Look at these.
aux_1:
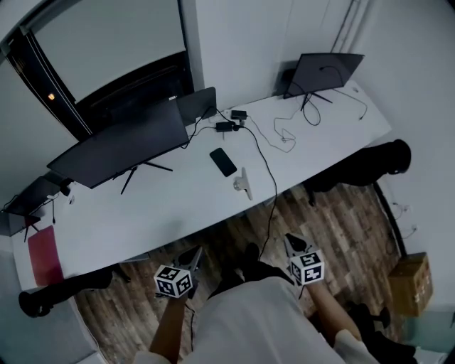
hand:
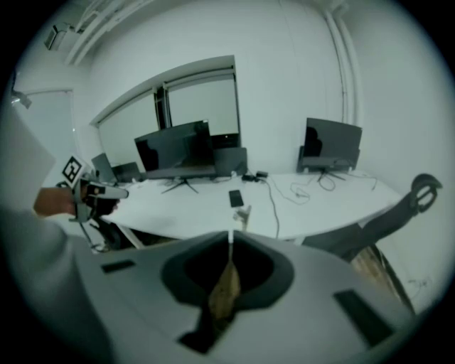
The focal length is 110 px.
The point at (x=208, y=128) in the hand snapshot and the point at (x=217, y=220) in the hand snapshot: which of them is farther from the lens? the point at (x=208, y=128) in the hand snapshot
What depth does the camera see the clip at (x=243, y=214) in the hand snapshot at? approximately 51.3 cm
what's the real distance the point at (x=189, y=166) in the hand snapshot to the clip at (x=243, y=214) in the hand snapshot approximately 48.2 cm
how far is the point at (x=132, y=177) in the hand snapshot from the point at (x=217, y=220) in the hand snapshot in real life approximately 124.4 cm
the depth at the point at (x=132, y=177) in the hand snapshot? approximately 102.0 cm
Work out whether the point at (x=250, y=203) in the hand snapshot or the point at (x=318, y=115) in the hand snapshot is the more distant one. the point at (x=318, y=115) in the hand snapshot
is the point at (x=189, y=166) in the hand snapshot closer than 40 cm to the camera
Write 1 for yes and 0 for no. 0
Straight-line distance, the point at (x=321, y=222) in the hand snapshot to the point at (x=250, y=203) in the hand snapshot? approximately 37.8 cm
